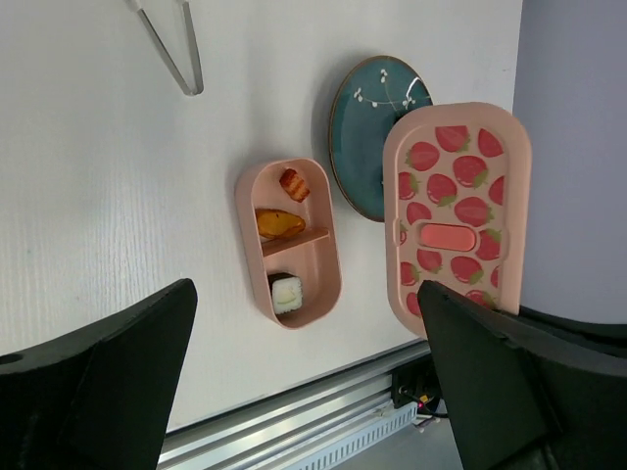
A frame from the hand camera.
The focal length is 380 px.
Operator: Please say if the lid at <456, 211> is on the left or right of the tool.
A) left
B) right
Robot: B
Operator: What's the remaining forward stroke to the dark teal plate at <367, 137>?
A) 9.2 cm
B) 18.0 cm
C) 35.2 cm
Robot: C
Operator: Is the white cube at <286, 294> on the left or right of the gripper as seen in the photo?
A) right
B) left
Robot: B
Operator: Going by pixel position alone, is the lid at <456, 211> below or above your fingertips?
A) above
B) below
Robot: A
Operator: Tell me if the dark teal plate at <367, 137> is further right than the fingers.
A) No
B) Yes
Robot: B
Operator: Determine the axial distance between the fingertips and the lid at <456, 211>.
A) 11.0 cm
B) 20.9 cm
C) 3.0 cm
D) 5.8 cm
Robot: A
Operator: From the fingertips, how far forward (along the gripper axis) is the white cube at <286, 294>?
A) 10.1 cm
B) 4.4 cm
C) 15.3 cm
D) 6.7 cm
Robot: C
